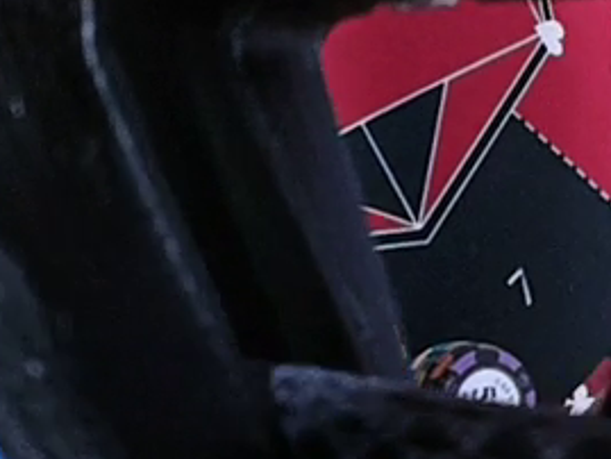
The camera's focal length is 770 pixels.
<question>how about the surface at 539,205, is it farther than 200 millimetres from the camera
Write 1 for yes and 0 for no.</question>
<answer>1</answer>
<question>how about the surface at 514,169, is it farther than 540 millimetres from the camera
Write 1 for yes and 0 for no.</question>
<answer>0</answer>
<question>how about the surface at 459,223, is it farther than 660 millimetres from the camera
Write 1 for yes and 0 for no.</question>
<answer>0</answer>
<question>how about the surface at 584,182, is it farther than 100 millimetres from the camera
Write 1 for yes and 0 for no.</question>
<answer>1</answer>
<question>how about the surface at 441,39, is it farther than 200 millimetres from the camera
Write 1 for yes and 0 for no.</question>
<answer>1</answer>
